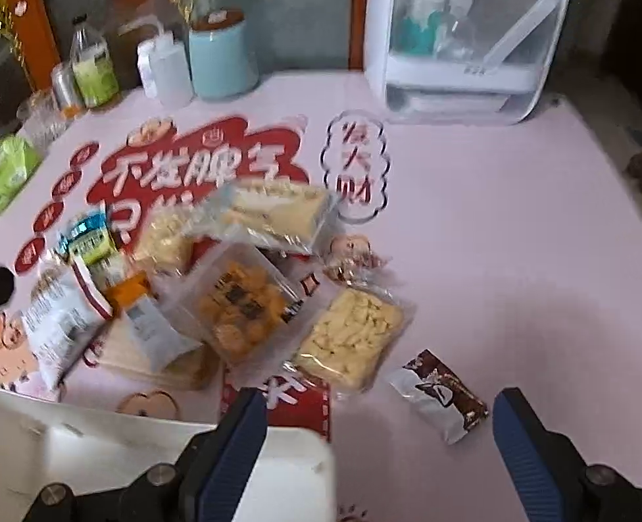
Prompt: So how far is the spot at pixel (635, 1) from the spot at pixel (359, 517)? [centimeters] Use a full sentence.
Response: The spot at pixel (359, 517) lies at a distance from the spot at pixel (635, 1) of about 325.1 centimeters.

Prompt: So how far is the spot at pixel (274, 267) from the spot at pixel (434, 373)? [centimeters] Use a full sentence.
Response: The spot at pixel (434, 373) lies at a distance from the spot at pixel (274, 267) of about 16.7 centimeters.

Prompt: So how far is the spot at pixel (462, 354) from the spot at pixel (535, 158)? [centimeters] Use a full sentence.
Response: The spot at pixel (535, 158) lies at a distance from the spot at pixel (462, 354) of about 33.5 centimeters.

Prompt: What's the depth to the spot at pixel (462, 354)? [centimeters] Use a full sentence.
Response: The image puts the spot at pixel (462, 354) at a depth of 33.9 centimeters.

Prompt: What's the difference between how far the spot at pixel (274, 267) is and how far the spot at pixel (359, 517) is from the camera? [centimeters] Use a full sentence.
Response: The extra depth of the spot at pixel (274, 267) over the spot at pixel (359, 517) is 9.2 centimeters.

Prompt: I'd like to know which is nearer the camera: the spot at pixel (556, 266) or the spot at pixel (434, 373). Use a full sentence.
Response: In the depth comparison of the spot at pixel (556, 266) and the spot at pixel (434, 373), the closer one is the spot at pixel (434, 373).

